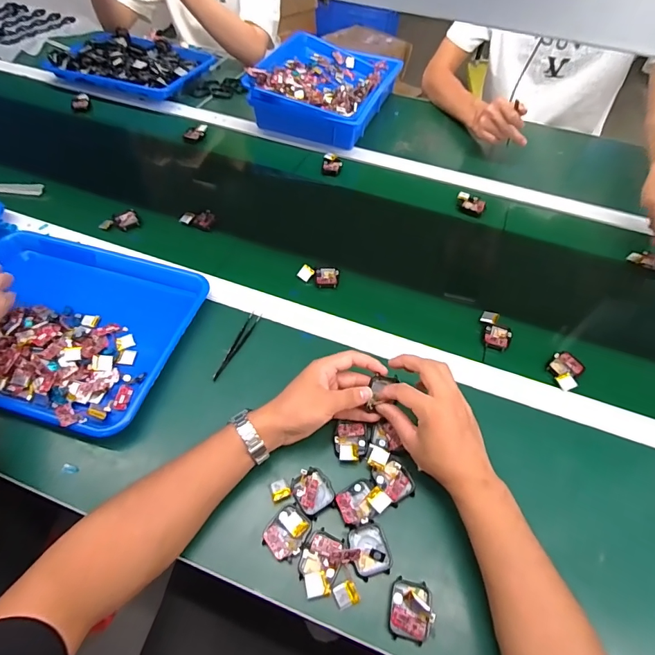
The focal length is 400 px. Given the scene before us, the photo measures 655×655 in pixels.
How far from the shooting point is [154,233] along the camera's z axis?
664 mm

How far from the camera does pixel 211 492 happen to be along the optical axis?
1.280ft

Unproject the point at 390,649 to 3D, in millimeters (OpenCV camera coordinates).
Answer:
(56, 289, 362)

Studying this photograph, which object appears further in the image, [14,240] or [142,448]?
[14,240]

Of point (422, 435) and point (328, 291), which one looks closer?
point (422, 435)

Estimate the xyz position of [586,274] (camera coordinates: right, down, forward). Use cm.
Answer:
(67.5, -13.8, 105.4)

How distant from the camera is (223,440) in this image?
0.40 m

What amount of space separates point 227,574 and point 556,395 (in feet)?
1.41

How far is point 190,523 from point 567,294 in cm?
109.1

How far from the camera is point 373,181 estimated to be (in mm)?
790

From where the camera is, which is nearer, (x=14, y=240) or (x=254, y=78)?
(x=14, y=240)

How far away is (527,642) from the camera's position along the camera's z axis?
322 millimetres

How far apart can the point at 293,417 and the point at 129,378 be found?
0.730 feet

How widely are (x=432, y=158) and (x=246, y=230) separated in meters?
0.74

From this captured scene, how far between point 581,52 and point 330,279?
30.24 inches

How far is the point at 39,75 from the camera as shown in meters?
0.90

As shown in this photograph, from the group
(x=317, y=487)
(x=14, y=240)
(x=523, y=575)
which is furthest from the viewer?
(x=14, y=240)

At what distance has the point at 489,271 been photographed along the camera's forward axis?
1218 millimetres

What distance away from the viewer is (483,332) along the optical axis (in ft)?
1.86

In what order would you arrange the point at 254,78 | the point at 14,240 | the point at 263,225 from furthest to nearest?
the point at 263,225, the point at 254,78, the point at 14,240

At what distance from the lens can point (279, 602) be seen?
1.284ft

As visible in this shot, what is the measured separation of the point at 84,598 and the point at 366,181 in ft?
2.44

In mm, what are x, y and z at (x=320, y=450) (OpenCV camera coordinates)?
(-8, 141, 462)
